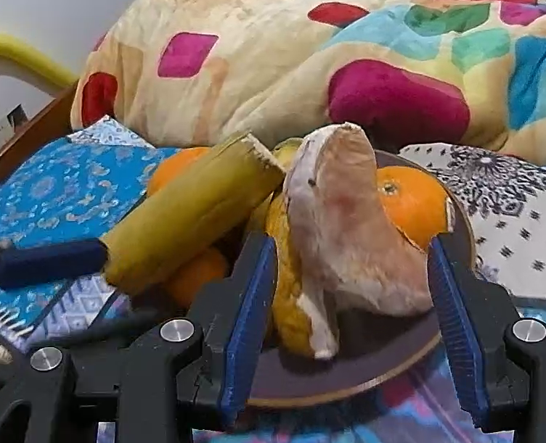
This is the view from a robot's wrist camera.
Could you estimate how far the colourful quilt at column 471, row 49 is from the camera? In centimeters, please.
Answer:
47.3
Could you estimate how far the plate at column 406, row 346 is from the camera? In centimeters, please.
Answer:
19.2
Could you estimate how far the pale wedge at column 355, row 230 is from the camera? In centimeters, please.
Answer:
18.1
Could you estimate how far the spot at column 14, row 282 is from the camera? In centimeters, please.
Answer:
16.7
Could you estimate how far the spot at column 139, row 257 is from the camera? In centimeters, please.
Answer:
21.2
Could you estimate how far the spot at column 306, row 175 is from the camera? In centimeters, please.
Answer:
17.0
Depth reading at the spot at column 336, row 45? In centimeters, please.
Answer:
47.8
What is the distance between the camera and the spot at column 301, row 377? In centimeters, please.
Answer:
19.8
